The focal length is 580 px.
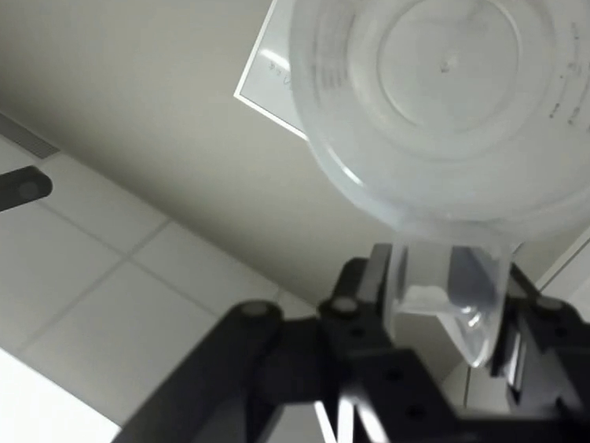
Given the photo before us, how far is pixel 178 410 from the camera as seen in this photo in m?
0.095

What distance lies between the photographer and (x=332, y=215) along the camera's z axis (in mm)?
2379

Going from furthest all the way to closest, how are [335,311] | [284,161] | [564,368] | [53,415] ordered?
[284,161] → [53,415] → [335,311] → [564,368]

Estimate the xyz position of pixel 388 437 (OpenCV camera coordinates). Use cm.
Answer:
(1.3, 3.1, 8.3)

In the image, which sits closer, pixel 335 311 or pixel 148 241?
pixel 335 311

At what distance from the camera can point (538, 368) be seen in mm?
105

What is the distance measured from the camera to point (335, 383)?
118 millimetres

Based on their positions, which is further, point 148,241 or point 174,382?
point 148,241

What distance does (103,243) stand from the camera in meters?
2.362

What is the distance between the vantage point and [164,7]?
7.028 feet

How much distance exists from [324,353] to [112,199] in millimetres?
2534

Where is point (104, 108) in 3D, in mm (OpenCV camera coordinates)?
(-797, -471, 2434)

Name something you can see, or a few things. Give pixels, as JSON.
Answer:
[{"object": "jug", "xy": [441, 156]}]

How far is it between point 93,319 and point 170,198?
0.650 m

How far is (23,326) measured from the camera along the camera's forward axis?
2005 millimetres

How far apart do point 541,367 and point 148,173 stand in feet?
8.309

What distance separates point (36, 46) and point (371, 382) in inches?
103.37

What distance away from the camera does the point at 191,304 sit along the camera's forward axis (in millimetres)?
2378
